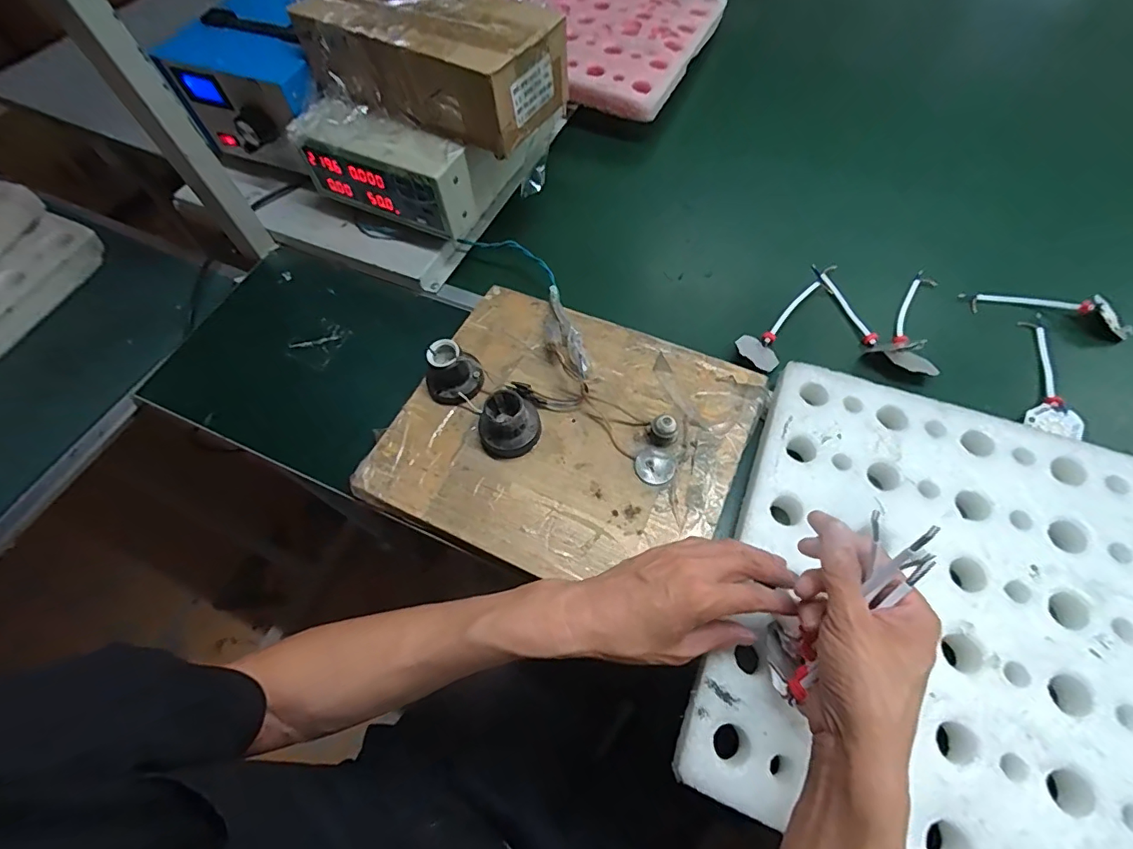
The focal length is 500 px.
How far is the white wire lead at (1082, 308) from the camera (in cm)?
55.3
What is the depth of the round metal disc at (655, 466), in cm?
47.2
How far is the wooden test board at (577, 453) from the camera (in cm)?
48.4
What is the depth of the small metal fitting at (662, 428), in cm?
47.5
